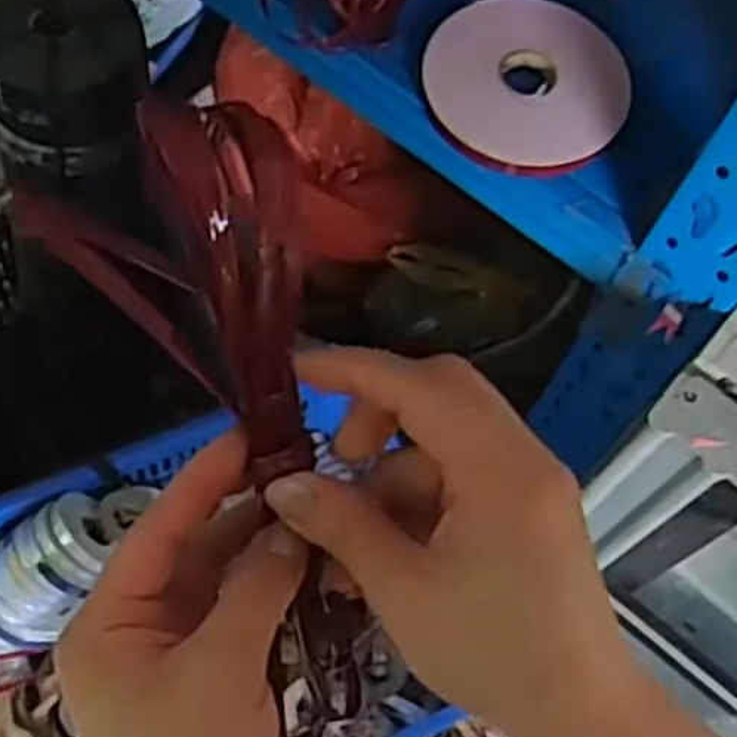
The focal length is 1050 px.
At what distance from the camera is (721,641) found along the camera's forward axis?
84.7 cm

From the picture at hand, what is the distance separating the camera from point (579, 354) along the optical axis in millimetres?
854

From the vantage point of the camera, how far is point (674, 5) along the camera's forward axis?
2.646 feet

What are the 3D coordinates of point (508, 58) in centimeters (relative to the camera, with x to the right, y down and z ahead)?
(9.9, -22.0, 76.3)

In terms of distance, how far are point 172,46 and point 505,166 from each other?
0.915 metres

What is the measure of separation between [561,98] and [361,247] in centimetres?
69.7

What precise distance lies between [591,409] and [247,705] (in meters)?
0.643

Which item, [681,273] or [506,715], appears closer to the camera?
[506,715]

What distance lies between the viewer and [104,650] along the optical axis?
305 mm

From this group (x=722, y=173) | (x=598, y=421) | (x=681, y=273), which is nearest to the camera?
(x=722, y=173)

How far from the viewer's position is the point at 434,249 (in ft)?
4.576

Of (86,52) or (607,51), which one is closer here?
(607,51)

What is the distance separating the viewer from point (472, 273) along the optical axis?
139.3 centimetres

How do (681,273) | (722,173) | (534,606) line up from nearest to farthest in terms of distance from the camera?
(534,606) < (722,173) < (681,273)

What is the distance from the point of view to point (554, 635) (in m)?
0.295

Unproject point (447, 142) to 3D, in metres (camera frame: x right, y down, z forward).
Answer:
(0.055, -0.158, 0.747)

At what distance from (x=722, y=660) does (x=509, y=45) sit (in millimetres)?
511

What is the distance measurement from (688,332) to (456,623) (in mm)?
486

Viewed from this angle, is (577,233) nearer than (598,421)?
Yes

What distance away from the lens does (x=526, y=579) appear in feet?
0.966

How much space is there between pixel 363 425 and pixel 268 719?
96mm

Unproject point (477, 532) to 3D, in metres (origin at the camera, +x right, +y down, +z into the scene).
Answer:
(0.031, 0.047, 0.299)

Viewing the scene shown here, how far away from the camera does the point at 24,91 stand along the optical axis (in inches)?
36.18
